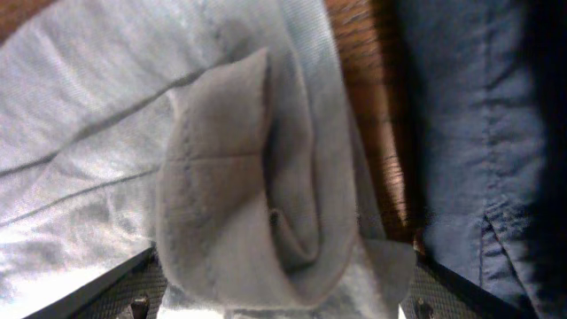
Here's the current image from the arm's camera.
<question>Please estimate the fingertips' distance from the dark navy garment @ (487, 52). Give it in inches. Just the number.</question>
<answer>3.1</answer>
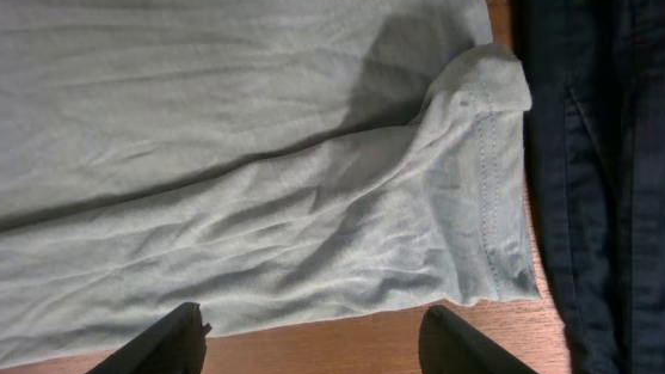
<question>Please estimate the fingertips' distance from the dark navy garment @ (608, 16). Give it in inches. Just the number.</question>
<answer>6.5</answer>
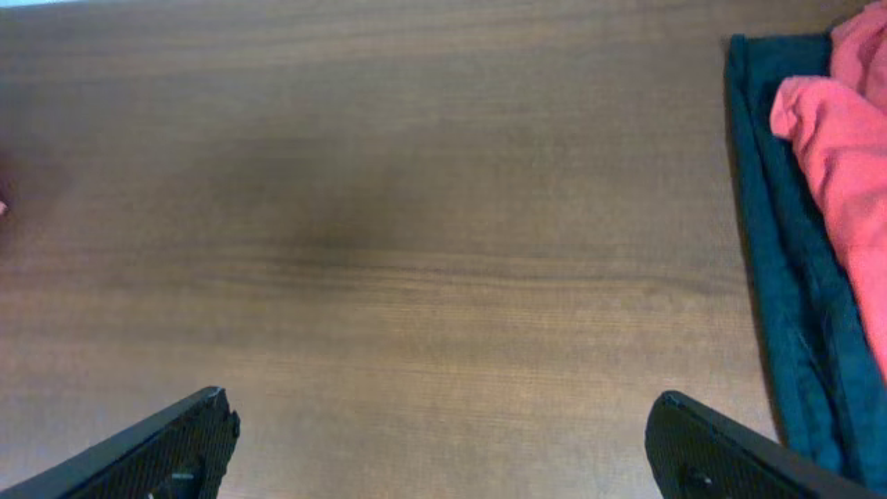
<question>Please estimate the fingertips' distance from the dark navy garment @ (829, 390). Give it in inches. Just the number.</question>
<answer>13.2</answer>
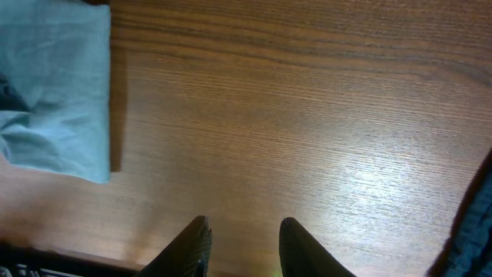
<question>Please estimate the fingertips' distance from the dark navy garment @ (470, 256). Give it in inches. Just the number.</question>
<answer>11.1</answer>
